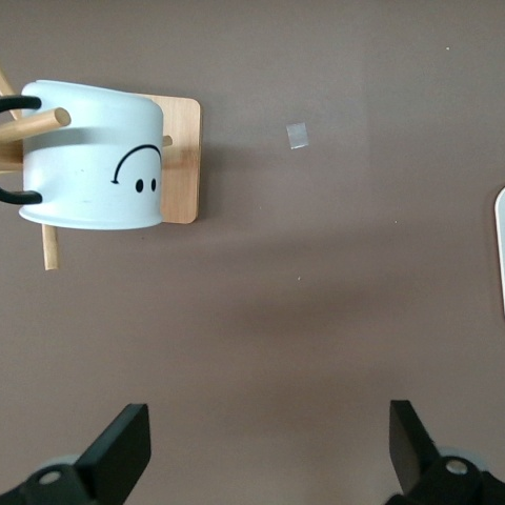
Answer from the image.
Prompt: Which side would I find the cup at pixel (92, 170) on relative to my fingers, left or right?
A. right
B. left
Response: B

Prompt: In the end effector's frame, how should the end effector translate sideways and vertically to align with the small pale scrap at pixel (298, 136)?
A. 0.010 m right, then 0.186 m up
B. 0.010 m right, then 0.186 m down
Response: A

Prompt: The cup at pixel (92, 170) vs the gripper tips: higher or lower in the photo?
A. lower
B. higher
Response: B

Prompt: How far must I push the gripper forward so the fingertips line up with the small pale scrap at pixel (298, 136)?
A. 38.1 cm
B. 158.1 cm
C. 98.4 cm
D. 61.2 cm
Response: A

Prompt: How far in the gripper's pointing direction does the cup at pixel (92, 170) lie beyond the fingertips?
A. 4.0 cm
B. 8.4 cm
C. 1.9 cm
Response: B

